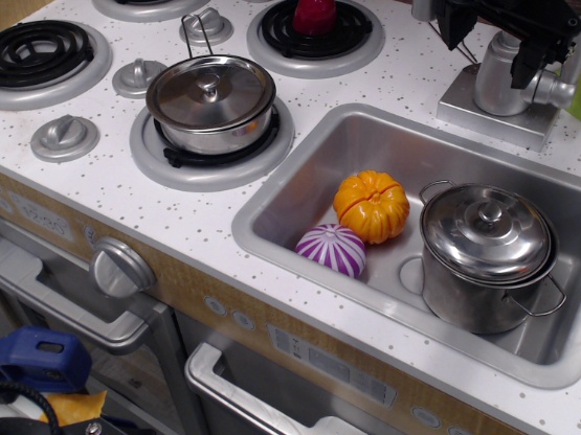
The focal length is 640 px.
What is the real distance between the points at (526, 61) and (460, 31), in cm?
6.4
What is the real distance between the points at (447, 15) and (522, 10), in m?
0.057
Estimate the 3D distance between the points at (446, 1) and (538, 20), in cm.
6.3
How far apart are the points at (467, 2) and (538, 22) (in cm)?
5.5
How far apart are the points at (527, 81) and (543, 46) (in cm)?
3.4
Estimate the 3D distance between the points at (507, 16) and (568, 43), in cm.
4.2
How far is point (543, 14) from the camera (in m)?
0.363
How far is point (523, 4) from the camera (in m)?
0.367
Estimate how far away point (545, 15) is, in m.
0.362
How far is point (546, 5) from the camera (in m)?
0.365
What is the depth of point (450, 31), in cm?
42.1
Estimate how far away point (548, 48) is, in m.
0.374
